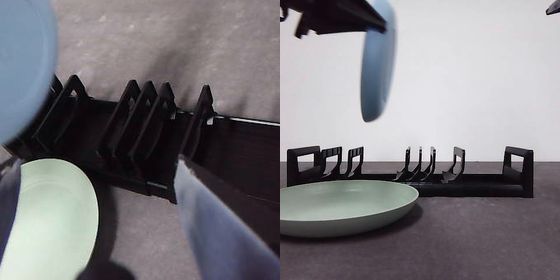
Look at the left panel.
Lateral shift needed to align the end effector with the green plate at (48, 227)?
left by 2.4 in
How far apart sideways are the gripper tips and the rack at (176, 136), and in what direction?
right by 3.7 in
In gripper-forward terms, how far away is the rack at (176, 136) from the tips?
~11.1 in
